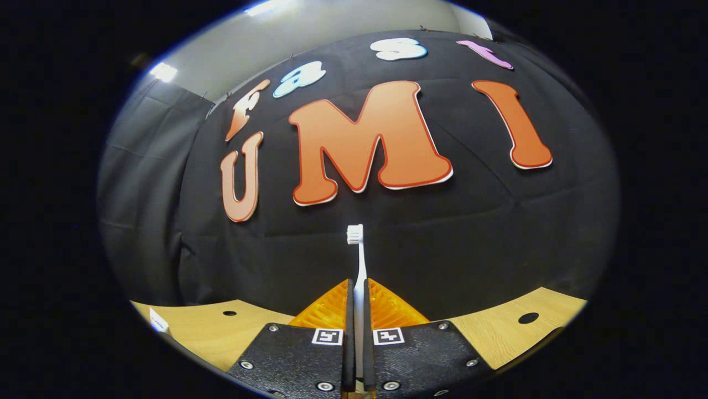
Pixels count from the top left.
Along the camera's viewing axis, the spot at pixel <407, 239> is 32 centimetres out.
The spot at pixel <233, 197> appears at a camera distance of 48 centimetres.
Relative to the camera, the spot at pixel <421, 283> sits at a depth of 30 centimetres.
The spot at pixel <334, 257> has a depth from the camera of 36 centimetres.
